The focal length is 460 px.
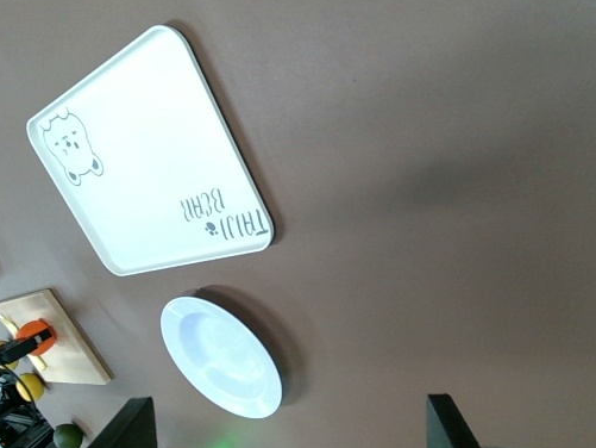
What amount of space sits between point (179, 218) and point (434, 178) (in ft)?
1.163

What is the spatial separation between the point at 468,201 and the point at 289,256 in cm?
22.7

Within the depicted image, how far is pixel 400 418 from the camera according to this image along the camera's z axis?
570mm

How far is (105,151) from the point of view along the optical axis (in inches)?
25.20

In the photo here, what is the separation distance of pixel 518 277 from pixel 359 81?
0.224 metres

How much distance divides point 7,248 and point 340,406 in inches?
30.88

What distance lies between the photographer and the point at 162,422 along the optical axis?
978 millimetres

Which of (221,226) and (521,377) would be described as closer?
(521,377)

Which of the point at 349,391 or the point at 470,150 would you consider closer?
the point at 470,150

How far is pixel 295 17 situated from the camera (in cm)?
40.8

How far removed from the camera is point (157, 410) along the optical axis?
0.966 meters

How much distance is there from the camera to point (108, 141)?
62.4 centimetres

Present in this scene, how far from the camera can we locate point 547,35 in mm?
311

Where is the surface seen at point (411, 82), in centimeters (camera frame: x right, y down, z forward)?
(9.4, -11.7, 37.9)

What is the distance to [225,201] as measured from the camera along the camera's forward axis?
21.94 inches

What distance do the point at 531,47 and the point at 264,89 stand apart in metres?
0.243

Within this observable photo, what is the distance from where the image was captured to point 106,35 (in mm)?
543

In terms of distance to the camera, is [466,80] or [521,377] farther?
[521,377]

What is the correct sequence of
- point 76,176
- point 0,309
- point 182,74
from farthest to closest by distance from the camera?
point 0,309, point 76,176, point 182,74

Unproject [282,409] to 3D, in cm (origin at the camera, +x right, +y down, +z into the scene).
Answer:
(-2.3, 28.6, 70.7)

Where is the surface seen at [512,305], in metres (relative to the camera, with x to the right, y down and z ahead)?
(0.200, 0.076, 0.417)

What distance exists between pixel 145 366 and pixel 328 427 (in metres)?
0.409

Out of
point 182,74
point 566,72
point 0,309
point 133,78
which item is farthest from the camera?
point 0,309
